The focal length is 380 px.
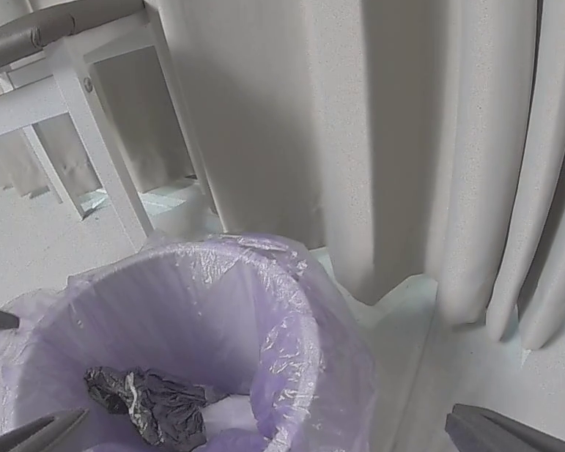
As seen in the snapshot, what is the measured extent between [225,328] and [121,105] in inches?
23.05

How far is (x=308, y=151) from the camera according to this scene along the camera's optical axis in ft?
1.648

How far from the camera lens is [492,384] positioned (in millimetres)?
409

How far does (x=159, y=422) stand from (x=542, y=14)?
1.373 feet

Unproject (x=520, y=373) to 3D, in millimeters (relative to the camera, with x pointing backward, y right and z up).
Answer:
(-411, 300, -183)

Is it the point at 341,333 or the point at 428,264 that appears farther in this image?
the point at 428,264

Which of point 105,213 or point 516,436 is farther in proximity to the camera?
point 105,213

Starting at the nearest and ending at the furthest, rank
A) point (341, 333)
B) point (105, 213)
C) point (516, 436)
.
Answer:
point (516, 436) → point (341, 333) → point (105, 213)

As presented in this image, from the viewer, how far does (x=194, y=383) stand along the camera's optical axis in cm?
35.1

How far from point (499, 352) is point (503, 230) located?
191 millimetres

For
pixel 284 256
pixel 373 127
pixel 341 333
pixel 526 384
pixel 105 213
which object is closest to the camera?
pixel 341 333

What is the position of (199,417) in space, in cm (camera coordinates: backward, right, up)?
(-30.1, -7.1, -16.6)

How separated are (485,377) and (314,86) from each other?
416mm

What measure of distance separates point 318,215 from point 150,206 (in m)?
0.458

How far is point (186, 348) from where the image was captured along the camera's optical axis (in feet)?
1.091

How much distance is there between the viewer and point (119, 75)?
67.0 cm

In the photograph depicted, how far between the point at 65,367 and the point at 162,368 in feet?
0.299

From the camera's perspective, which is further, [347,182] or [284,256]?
[347,182]

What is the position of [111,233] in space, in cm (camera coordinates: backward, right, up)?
(-78.1, -37.6, -1.6)

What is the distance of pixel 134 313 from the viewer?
1.030 ft

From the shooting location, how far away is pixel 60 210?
0.895 metres

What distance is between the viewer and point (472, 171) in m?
0.324

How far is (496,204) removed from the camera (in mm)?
332
